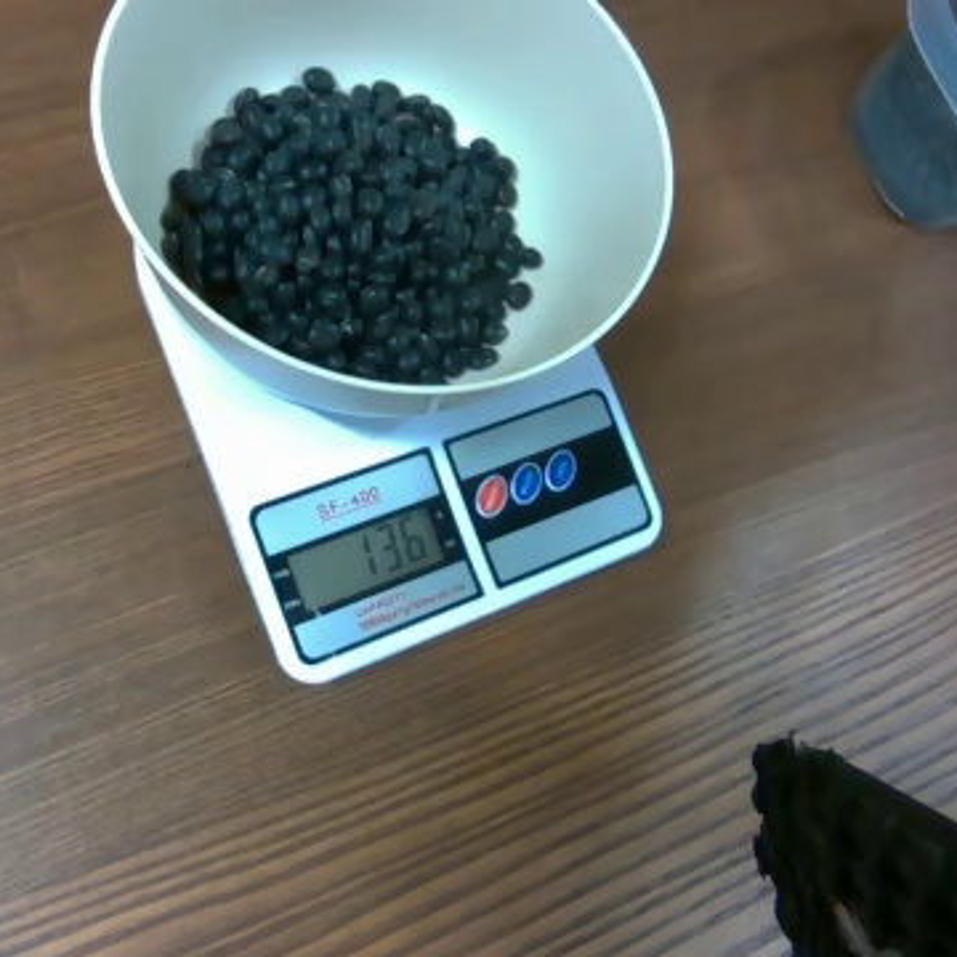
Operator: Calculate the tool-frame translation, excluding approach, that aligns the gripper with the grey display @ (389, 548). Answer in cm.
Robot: right: 0.4 cm; down: 7.8 cm
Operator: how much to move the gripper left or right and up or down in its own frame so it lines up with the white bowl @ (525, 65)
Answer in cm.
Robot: right: 5.1 cm; up: 7.1 cm
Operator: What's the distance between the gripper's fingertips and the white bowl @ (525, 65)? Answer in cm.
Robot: about 27.2 cm
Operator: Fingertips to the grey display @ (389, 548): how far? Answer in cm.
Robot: about 20.0 cm
